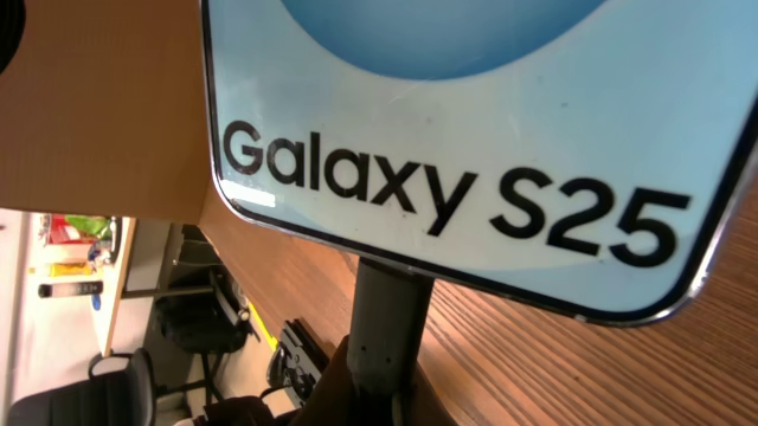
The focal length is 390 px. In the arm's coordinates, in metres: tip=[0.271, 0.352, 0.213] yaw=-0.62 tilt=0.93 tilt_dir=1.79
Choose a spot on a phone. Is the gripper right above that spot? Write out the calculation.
Phone: at (501, 143)
Where the gripper would land: (614, 298)
Offset right in the picture ≈ 0.051 m, ignoring height (the point only appears left of the landing spot because of the viewpoint)
Offset up in the picture ≈ 0.035 m
Picture right, in the arm's axes = (cos(yaw), sin(yaw)) = (cos(-0.62), sin(-0.62)) = (0.814, -0.581)
Picture up, in the arm's axes = (-sin(yaw), cos(yaw)) = (0.581, 0.814)
Move = offset right · picture right + offset up · picture up = 0.051 · (0.814, -0.581) + 0.035 · (0.581, 0.814) = (0.062, -0.001) m
Target = tip + move = (0.271, 0.352) + (0.062, -0.001) = (0.333, 0.351) m
Distance to move = √(0.062² + (-0.001)²) = 0.062 m
Lined up (within 0.02 m)? 0.062 ≥ 0.02, so no
